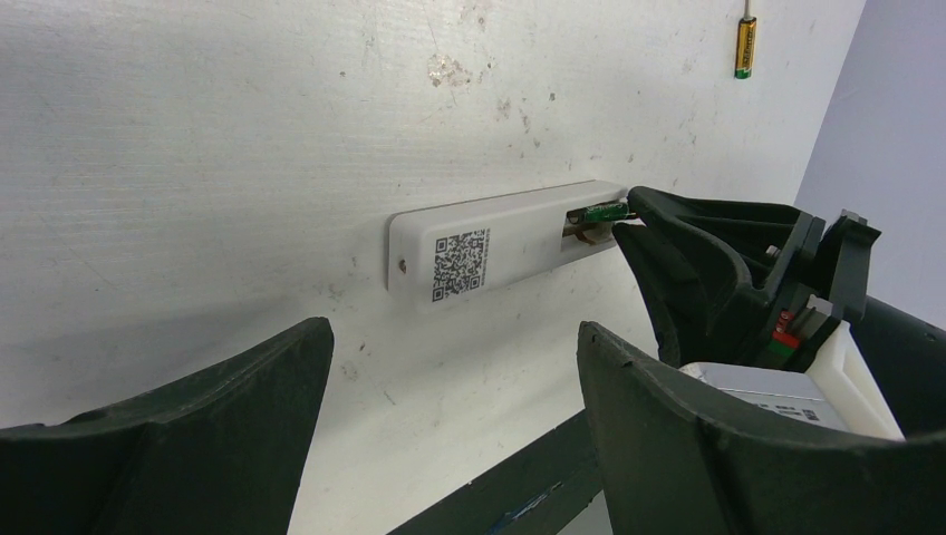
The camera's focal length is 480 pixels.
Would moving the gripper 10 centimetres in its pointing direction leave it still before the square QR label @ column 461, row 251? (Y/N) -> N
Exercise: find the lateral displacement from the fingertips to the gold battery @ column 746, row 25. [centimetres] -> 19.9 centimetres to the right
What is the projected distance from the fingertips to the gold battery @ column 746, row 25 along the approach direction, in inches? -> 10.7 inches
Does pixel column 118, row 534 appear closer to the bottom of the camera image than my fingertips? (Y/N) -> Y
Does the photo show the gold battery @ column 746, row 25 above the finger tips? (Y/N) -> Y
